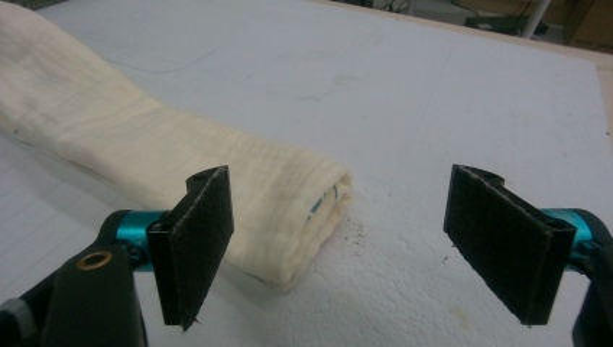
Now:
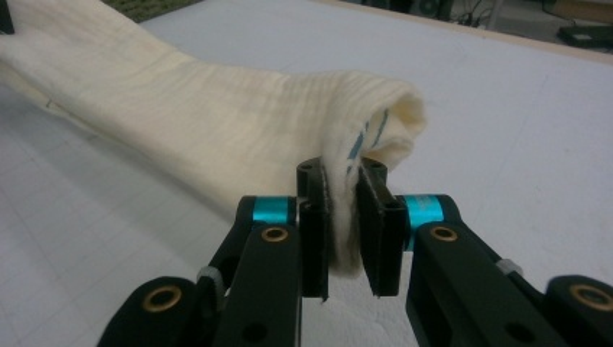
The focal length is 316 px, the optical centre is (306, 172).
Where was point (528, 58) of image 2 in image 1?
[436, 37]
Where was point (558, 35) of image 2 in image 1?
[466, 24]
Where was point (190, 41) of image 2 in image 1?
[101, 28]
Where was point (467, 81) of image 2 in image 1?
[385, 58]
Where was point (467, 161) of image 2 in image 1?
[388, 128]
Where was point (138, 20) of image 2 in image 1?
[33, 6]
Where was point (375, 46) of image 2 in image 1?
[299, 29]
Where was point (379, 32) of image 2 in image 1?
[302, 16]
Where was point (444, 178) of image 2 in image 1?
[369, 145]
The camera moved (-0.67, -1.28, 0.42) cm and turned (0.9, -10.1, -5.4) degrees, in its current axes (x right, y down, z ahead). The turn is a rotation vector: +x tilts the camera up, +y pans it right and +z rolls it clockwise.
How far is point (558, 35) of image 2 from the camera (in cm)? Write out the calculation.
Same point in image 1: (466, 24)
Lens distortion: small
Corrected for the turn = (466, 24) rotated by (-0.9, 10.1, 5.4) degrees = (557, 33)
Disparity in y = 33 - 35 = -2 px, too small to triangulate
Depth: about 177.0 cm
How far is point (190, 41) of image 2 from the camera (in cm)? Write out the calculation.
Same point in image 1: (101, 28)
Lens distortion: small
Corrected for the turn = (101, 28) rotated by (-0.9, 10.1, 5.4) degrees = (186, 32)
Disparity in y = 32 - 41 = -9 px, too small to triangulate
Depth: about 37.2 cm
